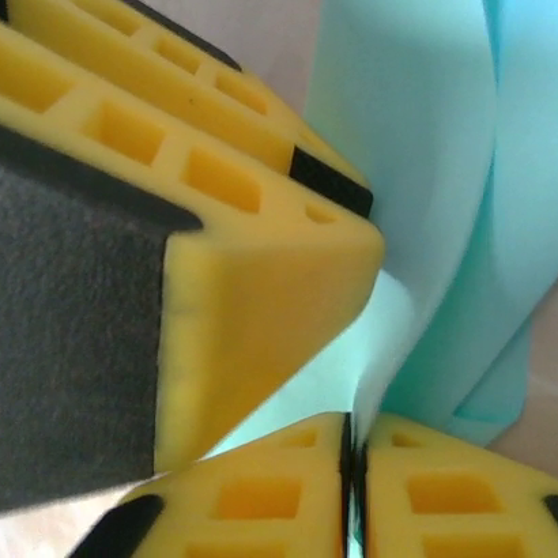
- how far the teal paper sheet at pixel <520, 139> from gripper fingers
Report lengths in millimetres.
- Around 57 mm to the teal paper sheet at pixel <520, 139>.
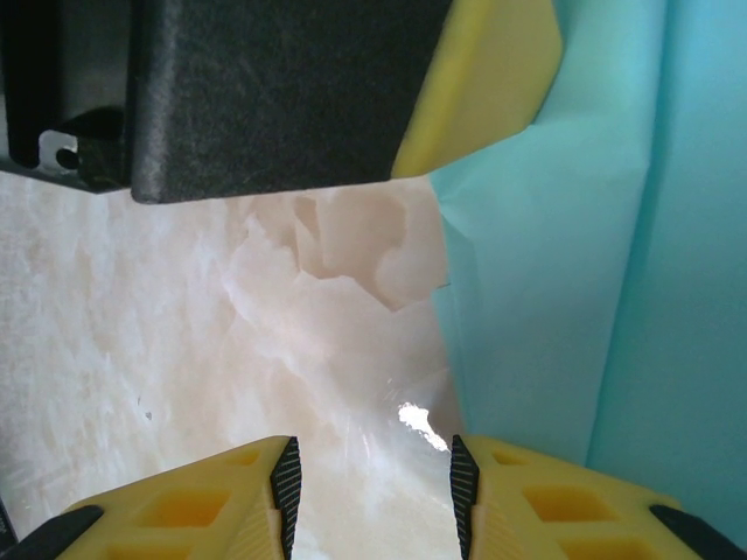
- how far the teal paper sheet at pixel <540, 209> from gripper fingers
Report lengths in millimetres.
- Around 59 mm to the teal paper sheet at pixel <540, 209>.
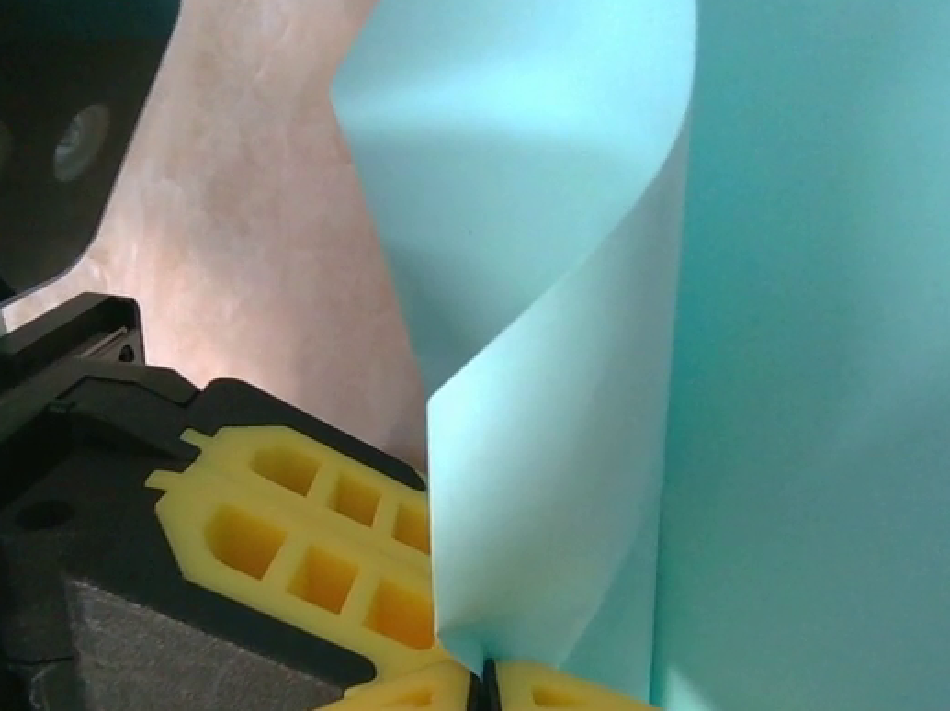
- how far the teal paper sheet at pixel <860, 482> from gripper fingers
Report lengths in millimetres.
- Around 52 mm to the teal paper sheet at pixel <860, 482>.
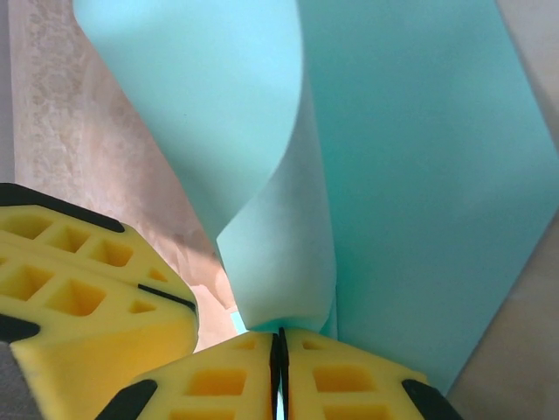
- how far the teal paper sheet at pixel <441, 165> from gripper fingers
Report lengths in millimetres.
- Around 60 mm to the teal paper sheet at pixel <441, 165>.
